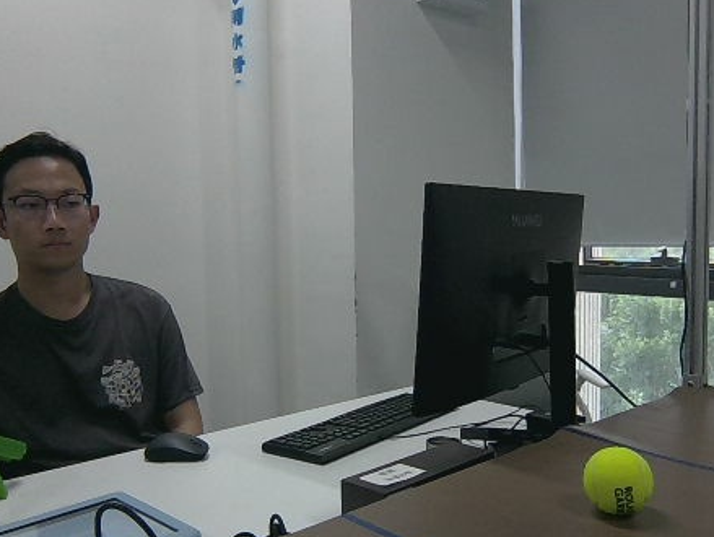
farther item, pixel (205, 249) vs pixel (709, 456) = pixel (205, 249)
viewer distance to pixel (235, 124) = 2.60 m
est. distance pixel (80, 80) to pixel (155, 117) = 0.26 m
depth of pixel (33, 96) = 2.40 m
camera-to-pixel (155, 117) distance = 2.65 m
